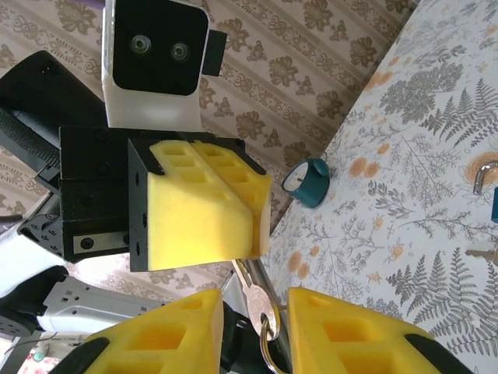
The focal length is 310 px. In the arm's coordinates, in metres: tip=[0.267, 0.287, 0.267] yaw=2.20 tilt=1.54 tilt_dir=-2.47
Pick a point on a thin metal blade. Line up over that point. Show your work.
Thin metal blade: pixel (481, 254)
Going straight down, the gripper lands: below the picture
Offset right in the picture ≈ 0.027 m
Offset up in the picture ≈ 0.153 m
Picture right, in the arm's axes = (cos(yaw), sin(yaw)) = (cos(2.20), sin(2.20)) = (-0.589, 0.808)
Picture up, in the arm's axes = (-sin(yaw), cos(yaw)) = (-0.808, -0.589)
Move = offset right × picture right + offset up × picture up = 0.027 × (-0.589, 0.808) + 0.153 × (-0.808, -0.589) = (-0.140, -0.068) m
Goal = tip + move = (0.267, 0.287) + (-0.140, -0.068) = (0.127, 0.219) m
Length of the move = √((-0.140)² + (-0.068)²) = 0.156 m
Already lined up (within 0.02 m)? 0.156 ≥ 0.02, so no
